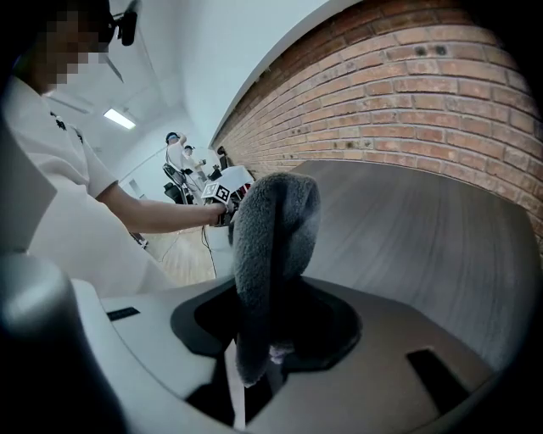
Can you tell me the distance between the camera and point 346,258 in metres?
0.263

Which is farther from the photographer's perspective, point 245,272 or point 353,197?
point 353,197

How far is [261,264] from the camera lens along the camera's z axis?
0.233 ft

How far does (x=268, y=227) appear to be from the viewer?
72 millimetres

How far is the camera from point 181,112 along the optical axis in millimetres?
2678

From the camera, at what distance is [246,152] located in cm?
170.1

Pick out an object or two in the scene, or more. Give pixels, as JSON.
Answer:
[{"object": "cloth", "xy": [271, 237]}]

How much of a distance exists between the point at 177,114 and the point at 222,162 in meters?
2.271

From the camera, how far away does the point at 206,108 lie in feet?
4.966

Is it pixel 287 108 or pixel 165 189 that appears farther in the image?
pixel 165 189

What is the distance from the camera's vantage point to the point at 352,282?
21.8 centimetres

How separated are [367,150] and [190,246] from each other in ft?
8.617

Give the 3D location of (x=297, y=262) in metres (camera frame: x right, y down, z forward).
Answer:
(0.019, 0.033, 0.083)

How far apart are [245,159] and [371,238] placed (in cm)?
197.4

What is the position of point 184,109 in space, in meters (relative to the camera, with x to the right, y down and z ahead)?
(-2.453, -3.015, 2.677)

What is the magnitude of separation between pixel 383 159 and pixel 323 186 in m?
0.326

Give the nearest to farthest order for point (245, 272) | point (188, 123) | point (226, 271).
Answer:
point (245, 272), point (226, 271), point (188, 123)

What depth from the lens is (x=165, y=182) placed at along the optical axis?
3.167 meters
